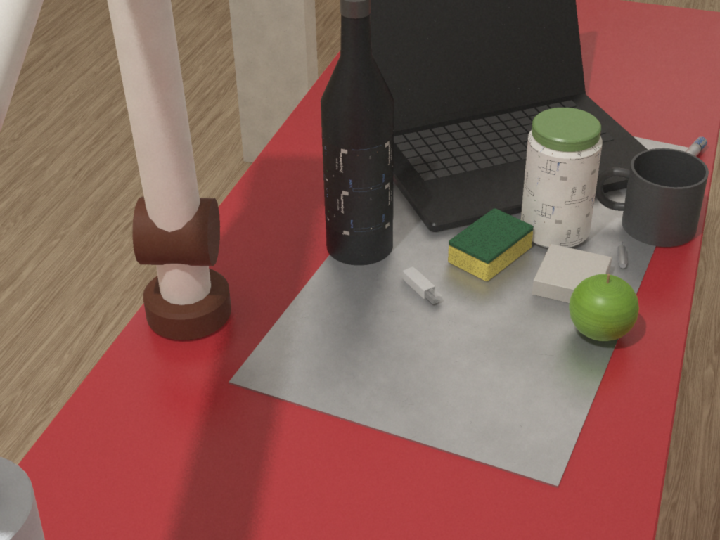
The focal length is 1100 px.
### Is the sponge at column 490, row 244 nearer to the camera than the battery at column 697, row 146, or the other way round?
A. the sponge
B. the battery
A.

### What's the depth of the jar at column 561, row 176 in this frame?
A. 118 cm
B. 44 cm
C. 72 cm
A.

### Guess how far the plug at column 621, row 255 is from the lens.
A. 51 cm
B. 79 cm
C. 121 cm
C.

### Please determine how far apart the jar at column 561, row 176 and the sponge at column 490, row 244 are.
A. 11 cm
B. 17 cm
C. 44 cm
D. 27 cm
A.

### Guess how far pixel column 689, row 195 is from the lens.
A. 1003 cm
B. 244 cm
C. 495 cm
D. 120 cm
D.

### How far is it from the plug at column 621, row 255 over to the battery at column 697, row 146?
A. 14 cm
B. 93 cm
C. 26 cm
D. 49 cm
C.

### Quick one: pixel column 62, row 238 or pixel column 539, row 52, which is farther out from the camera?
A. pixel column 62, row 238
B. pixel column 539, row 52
A.

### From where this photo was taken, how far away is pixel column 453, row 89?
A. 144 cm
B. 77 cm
A.

